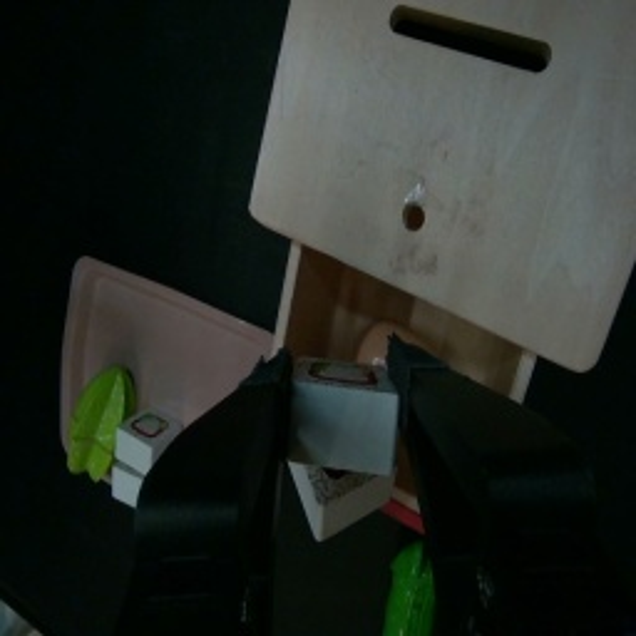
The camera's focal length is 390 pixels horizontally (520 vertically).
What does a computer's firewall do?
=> Filters network traffic to block unwanted connections
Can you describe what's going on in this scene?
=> A black two-fingered gripper is holding a pale block near a light wooden box on a dark surface. Around it are more pale blocks, a pinkish tray, a bright green leaf-shaped item and another green object near the bottom edge.
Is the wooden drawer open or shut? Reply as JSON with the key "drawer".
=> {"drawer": "open"}
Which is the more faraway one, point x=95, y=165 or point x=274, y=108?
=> point x=95, y=165
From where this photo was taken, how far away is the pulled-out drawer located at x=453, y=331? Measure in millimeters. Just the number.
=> 248
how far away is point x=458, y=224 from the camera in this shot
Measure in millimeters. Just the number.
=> 143
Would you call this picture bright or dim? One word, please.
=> Dim
